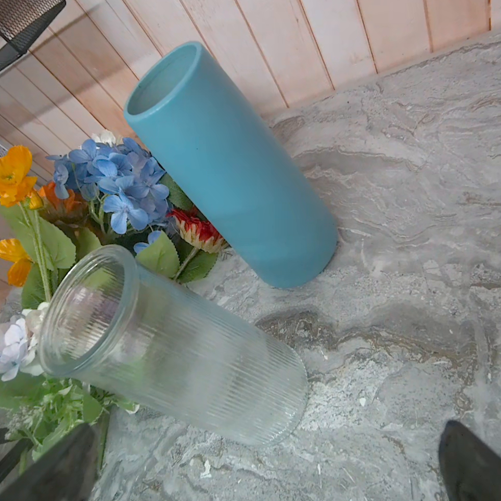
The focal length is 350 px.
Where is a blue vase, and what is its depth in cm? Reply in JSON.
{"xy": [191, 116], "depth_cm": 22.1}
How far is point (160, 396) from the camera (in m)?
0.195
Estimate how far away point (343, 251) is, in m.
0.357
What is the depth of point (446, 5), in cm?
41.8
